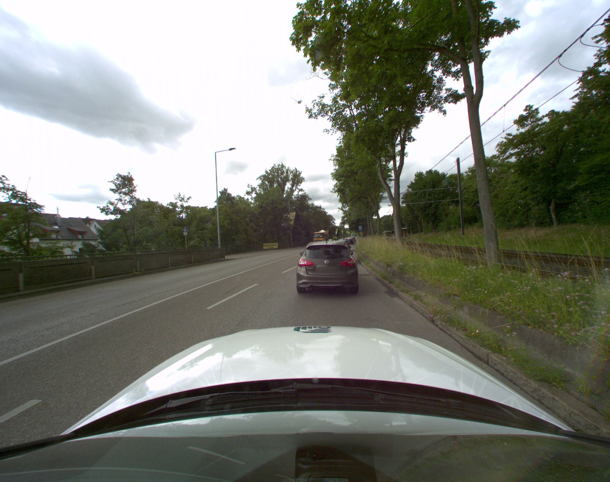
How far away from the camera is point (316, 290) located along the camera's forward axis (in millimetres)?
6222

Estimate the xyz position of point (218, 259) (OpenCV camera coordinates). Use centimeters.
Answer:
(-731, 159, 1833)

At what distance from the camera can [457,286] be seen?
4.25 metres

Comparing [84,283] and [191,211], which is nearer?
[84,283]

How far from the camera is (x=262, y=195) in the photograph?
173 ft

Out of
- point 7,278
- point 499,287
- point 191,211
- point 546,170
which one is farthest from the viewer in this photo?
point 191,211

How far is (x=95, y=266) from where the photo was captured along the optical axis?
30.4 ft

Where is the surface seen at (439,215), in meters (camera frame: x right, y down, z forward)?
(24.24, -4.39, 42.67)

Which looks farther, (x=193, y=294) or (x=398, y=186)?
(x=398, y=186)

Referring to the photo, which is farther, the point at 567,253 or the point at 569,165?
the point at 569,165

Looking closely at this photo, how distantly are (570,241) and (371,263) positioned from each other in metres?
13.6

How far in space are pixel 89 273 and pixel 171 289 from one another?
4398mm

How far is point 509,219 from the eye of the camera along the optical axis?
2340 cm

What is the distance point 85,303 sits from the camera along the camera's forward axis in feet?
19.7

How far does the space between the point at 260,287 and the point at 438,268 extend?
5110 mm

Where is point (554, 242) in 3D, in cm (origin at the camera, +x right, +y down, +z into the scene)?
(1645, 19, 1533)

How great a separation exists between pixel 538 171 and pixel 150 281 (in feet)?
86.0

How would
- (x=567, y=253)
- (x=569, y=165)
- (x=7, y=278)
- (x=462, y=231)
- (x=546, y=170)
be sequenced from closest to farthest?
1. (x=7, y=278)
2. (x=567, y=253)
3. (x=569, y=165)
4. (x=546, y=170)
5. (x=462, y=231)

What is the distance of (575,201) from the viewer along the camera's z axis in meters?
17.0

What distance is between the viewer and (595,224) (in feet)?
50.0

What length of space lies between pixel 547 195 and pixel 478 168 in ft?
64.6

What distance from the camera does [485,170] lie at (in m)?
5.29

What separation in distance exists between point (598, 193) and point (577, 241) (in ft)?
12.0
